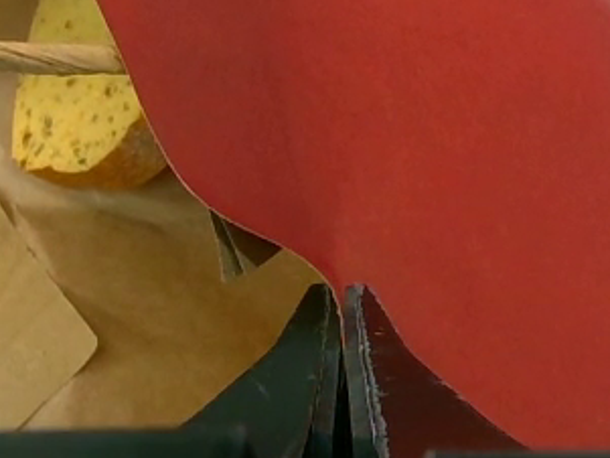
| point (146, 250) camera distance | 0.322m |
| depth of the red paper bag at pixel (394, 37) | 0.164m |
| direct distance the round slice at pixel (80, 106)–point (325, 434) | 0.254m |
